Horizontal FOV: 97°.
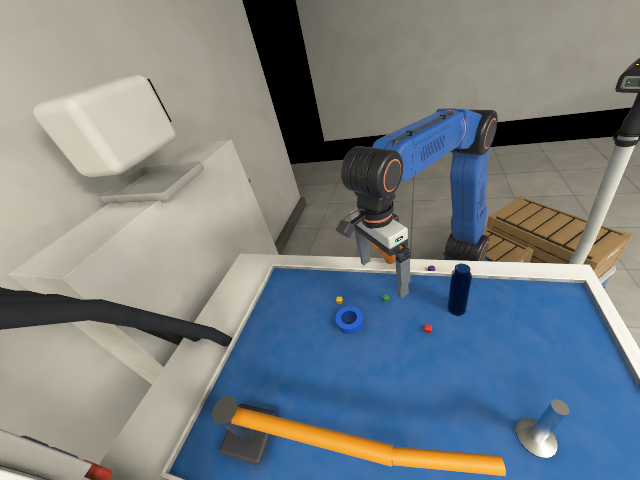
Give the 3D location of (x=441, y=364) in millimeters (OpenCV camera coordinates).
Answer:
(255, 261, 592)

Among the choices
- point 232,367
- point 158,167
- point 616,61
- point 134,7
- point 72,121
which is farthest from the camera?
point 616,61

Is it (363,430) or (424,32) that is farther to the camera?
(424,32)

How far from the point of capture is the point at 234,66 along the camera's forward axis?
1.863 metres

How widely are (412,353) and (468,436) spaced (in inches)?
6.66

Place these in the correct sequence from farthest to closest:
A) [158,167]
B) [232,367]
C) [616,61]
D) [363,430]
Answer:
1. [616,61]
2. [158,167]
3. [232,367]
4. [363,430]

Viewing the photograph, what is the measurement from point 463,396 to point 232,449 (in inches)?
17.71

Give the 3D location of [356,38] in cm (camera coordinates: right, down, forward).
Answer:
(42.8, -236.4, 331.3)

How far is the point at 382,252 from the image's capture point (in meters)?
0.804

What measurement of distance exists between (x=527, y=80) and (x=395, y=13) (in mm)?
1649

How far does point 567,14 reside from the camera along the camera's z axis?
9.020 feet

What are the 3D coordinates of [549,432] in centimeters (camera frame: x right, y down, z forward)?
(34.7, 29.1, 42.7)

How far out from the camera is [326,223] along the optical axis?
8.587ft

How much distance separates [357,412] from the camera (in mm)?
557

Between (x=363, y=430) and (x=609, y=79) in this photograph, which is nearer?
(x=363, y=430)

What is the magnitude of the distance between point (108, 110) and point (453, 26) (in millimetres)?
3569

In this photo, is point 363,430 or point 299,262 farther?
point 299,262

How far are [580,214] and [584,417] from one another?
217.6cm

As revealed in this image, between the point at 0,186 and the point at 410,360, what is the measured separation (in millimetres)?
1230

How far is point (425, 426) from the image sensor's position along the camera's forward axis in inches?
20.31

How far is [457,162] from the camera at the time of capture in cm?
88.2

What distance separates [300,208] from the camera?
279.6 centimetres

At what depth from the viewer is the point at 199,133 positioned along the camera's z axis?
157.5 centimetres
